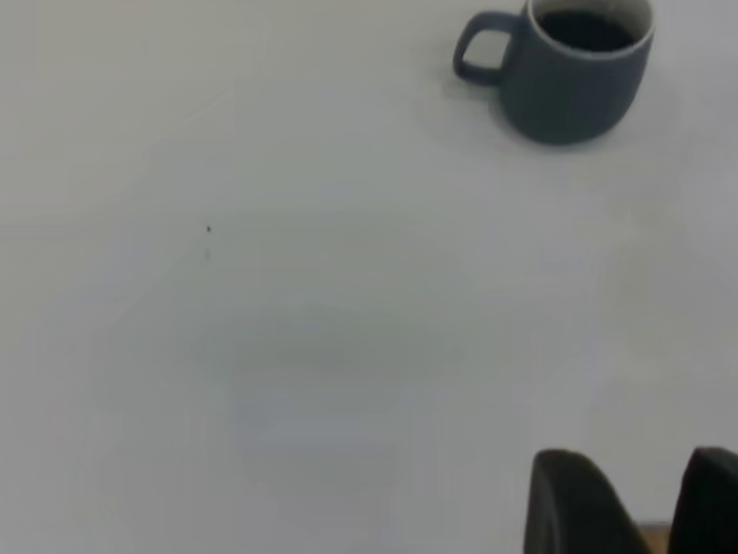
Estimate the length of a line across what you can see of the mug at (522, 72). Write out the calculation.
True size ≈ 12.7 cm
Opposite edges: (456, 72), (643, 72)
Size in pixels = 643 − 456 = 187 px
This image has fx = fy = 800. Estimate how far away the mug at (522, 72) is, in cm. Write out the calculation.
Depth = focal length × true size / size in pixels = 800 × 12.7 / 187 = 54.3 cm
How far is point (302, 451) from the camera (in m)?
0.491
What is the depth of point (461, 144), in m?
0.588
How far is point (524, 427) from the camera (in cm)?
49.4
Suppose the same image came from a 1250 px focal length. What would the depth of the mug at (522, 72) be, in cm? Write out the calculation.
Depth = focal length × true size / size in pixels = 1250 × 12.7 / 187 = 84.9 cm
